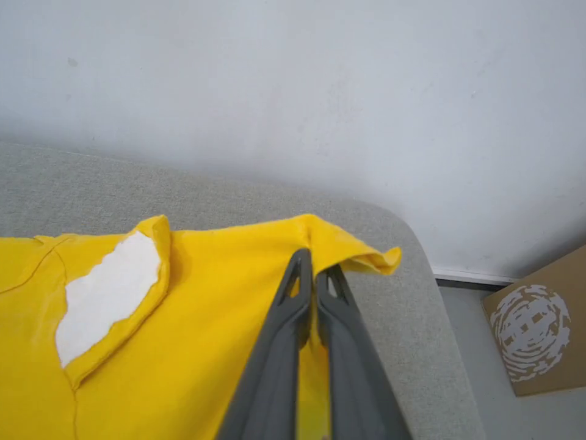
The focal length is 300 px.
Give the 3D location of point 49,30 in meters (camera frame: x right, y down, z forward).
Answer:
(-0.250, -0.194, 0.310)

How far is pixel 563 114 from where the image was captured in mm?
366

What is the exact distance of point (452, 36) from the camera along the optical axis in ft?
0.987

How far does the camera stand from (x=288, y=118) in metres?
0.390

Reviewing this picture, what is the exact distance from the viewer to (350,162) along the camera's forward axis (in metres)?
0.447

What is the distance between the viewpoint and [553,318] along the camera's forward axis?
0.588 metres

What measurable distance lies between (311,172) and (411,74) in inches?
7.62

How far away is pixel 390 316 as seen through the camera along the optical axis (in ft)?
0.976

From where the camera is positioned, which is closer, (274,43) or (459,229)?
(274,43)

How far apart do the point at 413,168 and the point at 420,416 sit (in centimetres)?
33.1

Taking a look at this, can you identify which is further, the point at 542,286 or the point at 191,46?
the point at 542,286

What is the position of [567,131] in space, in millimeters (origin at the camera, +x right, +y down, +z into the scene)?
(385, -124, 387)

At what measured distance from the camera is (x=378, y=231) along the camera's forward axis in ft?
1.231

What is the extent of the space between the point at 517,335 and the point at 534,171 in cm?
43.2

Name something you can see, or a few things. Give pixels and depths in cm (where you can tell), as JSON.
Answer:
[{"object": "garment", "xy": [200, 318]}, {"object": "floor", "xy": [566, 415], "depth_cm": 64.3}]

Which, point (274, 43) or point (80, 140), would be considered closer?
point (274, 43)

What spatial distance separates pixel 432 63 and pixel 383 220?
0.194 m

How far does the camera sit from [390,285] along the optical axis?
0.325m
